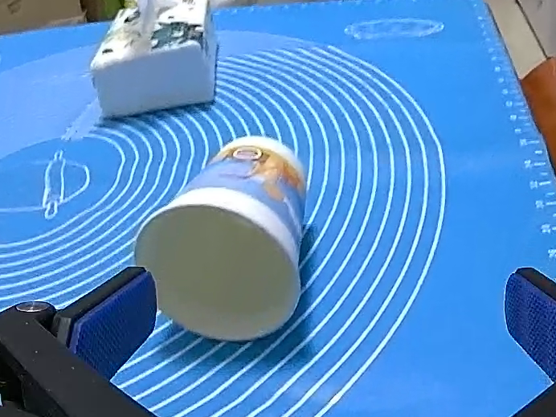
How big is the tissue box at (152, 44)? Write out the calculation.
Actual size ≈ 7.9 cm
Edges: (149, 6), (157, 109)
Size in pixels = √((157 − 149)² + (109 − 6)²) = 103 px
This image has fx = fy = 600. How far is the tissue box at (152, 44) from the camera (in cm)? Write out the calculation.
Distance from the camera = focal length × actual size ÷ size in pixels = 600 × 7.9 ÷ 103 = 46.0 cm
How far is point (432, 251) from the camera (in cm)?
28.6
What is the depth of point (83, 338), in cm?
9.6
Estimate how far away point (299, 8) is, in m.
0.63
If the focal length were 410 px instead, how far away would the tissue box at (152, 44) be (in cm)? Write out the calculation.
Distance from the camera = focal length × actual size ÷ size in pixels = 410 × 7.9 ÷ 103 = 31.4 cm
